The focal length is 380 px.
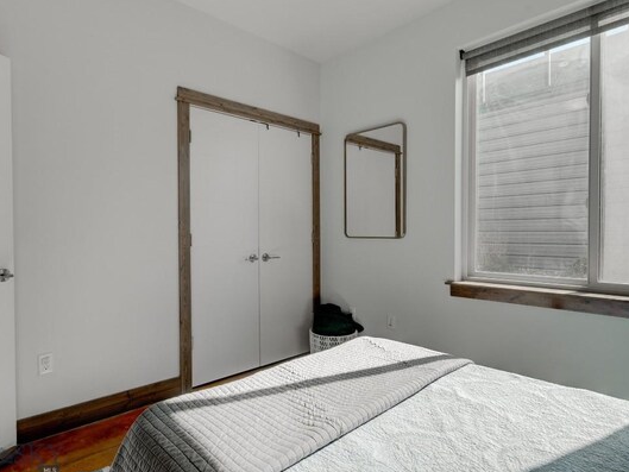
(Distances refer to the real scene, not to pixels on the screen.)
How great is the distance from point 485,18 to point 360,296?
2.20 metres

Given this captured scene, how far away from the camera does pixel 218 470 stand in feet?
2.93

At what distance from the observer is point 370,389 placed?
133 centimetres

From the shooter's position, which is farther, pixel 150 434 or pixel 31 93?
pixel 31 93

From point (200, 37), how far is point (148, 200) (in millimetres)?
1257

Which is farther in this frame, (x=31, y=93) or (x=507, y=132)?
(x=507, y=132)

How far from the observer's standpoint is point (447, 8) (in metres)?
2.68

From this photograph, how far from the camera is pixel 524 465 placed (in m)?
0.96

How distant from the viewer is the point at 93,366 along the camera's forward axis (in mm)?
2219

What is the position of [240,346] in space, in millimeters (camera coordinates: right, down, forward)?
(-585, 871, 3008)

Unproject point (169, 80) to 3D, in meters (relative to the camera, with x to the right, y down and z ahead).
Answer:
(-0.99, -1.06, 2.56)

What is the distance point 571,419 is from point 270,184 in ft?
8.24

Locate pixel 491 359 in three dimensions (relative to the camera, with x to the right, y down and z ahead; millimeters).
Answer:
(1137, 795, 2521)

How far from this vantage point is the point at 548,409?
125 centimetres

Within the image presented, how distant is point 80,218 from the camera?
217 centimetres

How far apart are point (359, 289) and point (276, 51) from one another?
2.14m

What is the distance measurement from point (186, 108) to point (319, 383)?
2.09 m

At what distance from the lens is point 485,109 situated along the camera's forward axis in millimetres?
2667

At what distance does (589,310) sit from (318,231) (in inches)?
83.7

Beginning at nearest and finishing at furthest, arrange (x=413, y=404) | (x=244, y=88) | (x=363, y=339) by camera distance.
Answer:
(x=413, y=404), (x=363, y=339), (x=244, y=88)

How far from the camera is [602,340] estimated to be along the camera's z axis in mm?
2105

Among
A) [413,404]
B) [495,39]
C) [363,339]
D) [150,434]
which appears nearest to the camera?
[150,434]

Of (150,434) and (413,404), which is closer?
(150,434)
